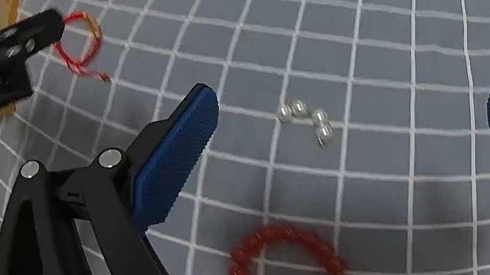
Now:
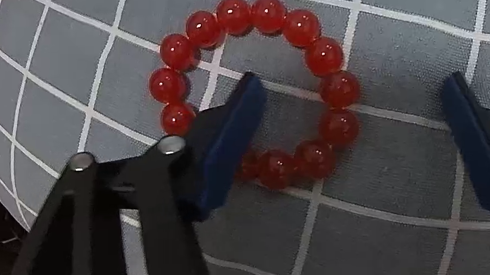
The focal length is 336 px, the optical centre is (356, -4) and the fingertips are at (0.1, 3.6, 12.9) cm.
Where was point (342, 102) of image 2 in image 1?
[338, 271]
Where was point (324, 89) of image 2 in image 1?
[327, 266]
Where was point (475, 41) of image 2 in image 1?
[409, 230]
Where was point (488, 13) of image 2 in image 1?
[416, 213]
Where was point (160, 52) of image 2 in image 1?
[230, 257]
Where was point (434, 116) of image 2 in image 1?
[398, 271]
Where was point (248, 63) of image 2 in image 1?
[281, 258]
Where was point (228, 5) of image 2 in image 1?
[264, 230]
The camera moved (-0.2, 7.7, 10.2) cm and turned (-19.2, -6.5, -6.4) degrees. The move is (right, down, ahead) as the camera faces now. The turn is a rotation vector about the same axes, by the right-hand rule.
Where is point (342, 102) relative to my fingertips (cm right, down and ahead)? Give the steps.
Match in image 1: (338, 271)
Lens distortion: too large to triangulate
Estimated depth ≈ 10.8 cm
Right of the camera = (x − centre x) × depth / focal length = (342 − 356) × 10.8 / 336 = -0.5 cm
Down from the camera = (y − centre y) × depth / focal length = (102 − (-4)) × 10.8 / 336 = 3.4 cm
From the fingertips = (right, down, depth) − fingertips = (-0.5, 3.4, 10.8) − (0.1, 3.6, 12.9) = (-0.6, -0.2, -2.1) cm
Between the fingers? yes
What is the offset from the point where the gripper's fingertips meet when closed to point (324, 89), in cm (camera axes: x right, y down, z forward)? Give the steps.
Match in image 1: (327, 266)
Lens distortion: too large to triangulate
Estimated depth ≈ 11.0 cm
Right of the camera ≈ -1.1 cm
Down from the camera ≈ 3.2 cm
From the fingertips = (right, down, depth) − fingertips = (-1.1, 3.2, 11.0) − (0.1, 3.6, 12.9) = (-1.2, -0.4, -1.9) cm
Between the fingers? yes
